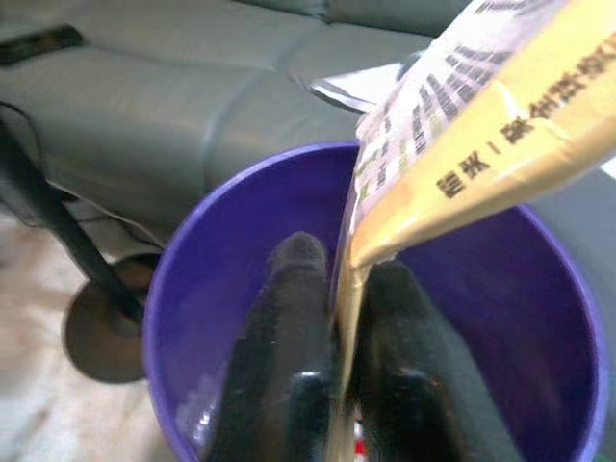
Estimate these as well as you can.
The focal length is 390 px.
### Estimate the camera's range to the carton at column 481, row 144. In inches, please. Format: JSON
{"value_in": 2.3}

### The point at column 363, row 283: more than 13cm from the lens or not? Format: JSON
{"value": false}

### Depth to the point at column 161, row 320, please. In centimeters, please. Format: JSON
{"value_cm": 25.3}

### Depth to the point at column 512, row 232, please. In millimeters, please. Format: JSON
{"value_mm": 299}

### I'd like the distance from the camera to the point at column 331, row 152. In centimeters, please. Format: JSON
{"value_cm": 32.7}

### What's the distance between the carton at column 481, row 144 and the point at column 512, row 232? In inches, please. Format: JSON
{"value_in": 10.8}

